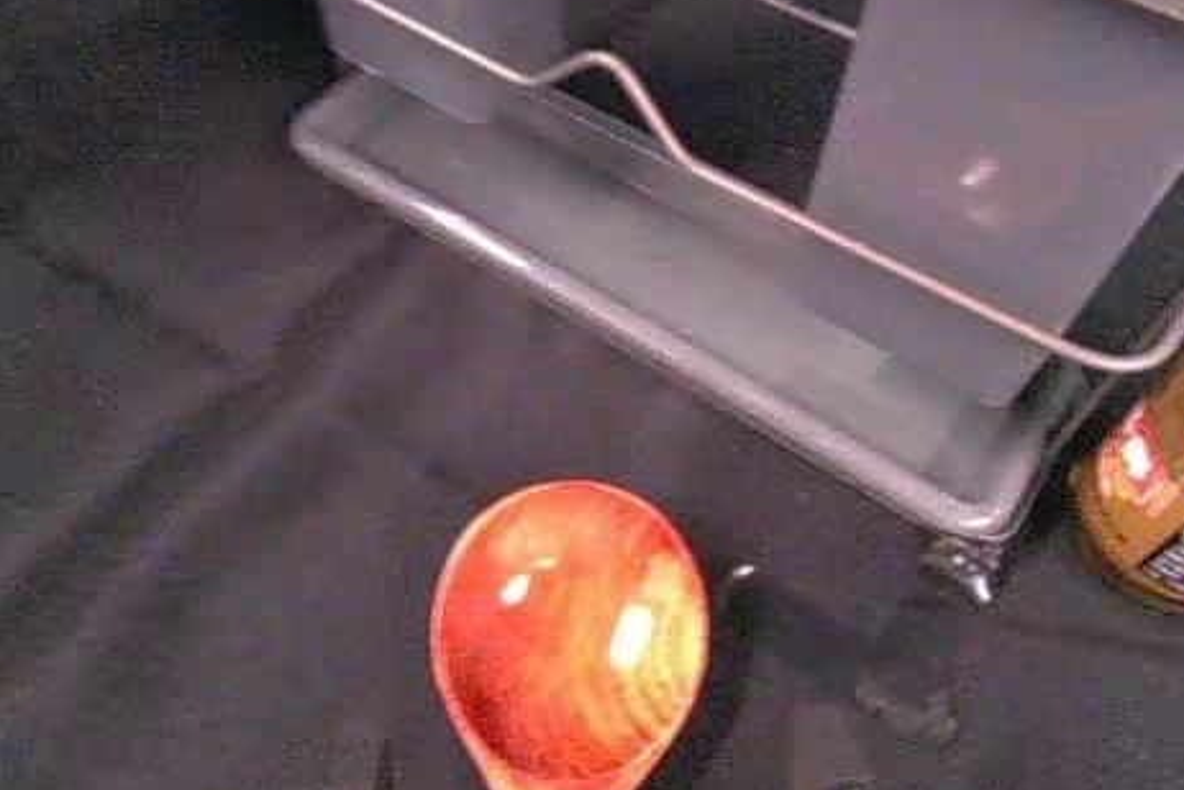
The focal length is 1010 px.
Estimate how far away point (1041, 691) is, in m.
0.240
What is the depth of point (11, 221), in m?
0.316
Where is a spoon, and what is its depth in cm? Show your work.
Location: (570, 619)
Endpoints: (466, 743), (703, 670)
Size in the image = √((703 − 466)² + (743 − 670)²) = 248 px
Real size ≈ 5.4 cm
Depth = focal length × real size / size in the image = 1010 × 5.4 / 248 = 22.0 cm
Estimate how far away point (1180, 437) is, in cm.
21.1
